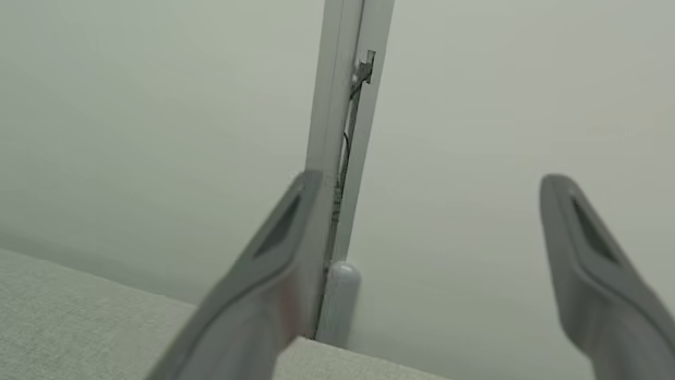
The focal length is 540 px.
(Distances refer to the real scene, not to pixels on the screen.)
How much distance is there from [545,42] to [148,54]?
16.83 inches

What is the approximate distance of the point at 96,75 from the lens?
66.2 centimetres

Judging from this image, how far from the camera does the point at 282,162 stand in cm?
63.4

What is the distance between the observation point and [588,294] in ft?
0.250

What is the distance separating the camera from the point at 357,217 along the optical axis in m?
0.639

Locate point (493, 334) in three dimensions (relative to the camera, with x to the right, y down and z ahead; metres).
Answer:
(0.191, 0.178, 0.649)

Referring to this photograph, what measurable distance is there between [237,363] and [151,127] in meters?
0.636

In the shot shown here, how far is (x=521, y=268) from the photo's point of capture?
0.597 m

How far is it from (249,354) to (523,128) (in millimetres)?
504

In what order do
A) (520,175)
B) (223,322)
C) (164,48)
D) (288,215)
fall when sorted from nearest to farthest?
(223,322), (288,215), (520,175), (164,48)

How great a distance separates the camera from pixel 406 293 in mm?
663

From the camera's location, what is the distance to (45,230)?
31.21 inches

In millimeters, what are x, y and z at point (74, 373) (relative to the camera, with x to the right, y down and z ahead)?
(-147, 104, 341)

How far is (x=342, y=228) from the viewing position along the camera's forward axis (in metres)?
0.650

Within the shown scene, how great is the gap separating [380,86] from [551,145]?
0.623ft

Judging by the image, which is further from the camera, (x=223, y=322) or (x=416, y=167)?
(x=416, y=167)

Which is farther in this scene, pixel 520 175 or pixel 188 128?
pixel 188 128

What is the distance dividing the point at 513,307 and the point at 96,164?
21.08 inches

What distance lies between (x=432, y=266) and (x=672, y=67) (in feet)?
1.122

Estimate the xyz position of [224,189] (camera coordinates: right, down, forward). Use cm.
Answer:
(-13.1, -0.3, 67.5)

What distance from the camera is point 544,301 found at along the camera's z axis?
0.602 meters

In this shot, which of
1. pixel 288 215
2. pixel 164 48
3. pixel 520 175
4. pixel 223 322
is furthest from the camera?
pixel 164 48

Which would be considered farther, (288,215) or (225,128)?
(225,128)
